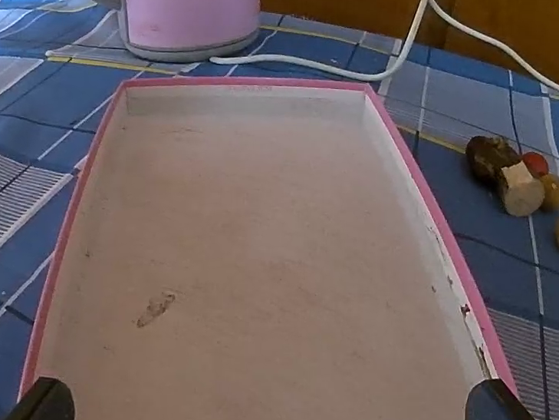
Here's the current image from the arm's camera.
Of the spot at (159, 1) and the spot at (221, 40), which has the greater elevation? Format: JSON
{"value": "spot at (159, 1)"}
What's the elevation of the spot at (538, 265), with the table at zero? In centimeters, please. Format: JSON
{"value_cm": 0.0}
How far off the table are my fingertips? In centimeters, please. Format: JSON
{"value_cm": 6.4}
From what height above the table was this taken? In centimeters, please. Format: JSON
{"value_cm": 18.0}
